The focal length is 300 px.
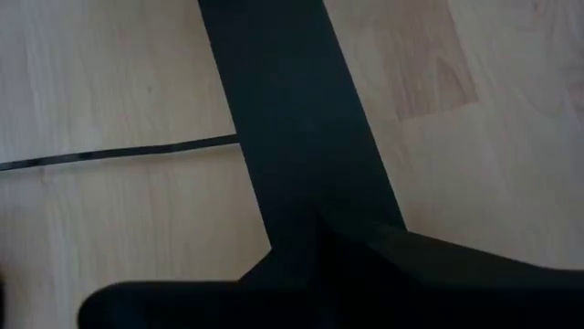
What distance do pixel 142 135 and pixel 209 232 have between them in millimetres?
69

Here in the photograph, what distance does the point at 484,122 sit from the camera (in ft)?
0.50

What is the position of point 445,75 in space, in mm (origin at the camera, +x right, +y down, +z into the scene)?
(81, -49, 157)

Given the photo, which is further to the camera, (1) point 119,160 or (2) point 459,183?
(1) point 119,160

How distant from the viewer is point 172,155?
169 mm

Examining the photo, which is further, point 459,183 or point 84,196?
point 84,196

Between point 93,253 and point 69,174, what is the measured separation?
49mm

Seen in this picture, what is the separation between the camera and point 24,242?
0.570ft

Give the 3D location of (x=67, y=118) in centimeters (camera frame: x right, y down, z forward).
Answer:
(-13.8, -3.0, 17.8)

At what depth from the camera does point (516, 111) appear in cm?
15.1

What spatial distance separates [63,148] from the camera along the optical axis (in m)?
0.18

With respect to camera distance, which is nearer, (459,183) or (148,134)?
(459,183)

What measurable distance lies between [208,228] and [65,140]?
10.5 cm

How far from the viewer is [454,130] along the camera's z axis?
0.15 m

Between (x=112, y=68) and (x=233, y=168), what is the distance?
9.8cm

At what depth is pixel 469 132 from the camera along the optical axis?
153mm

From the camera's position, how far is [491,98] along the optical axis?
0.503 feet
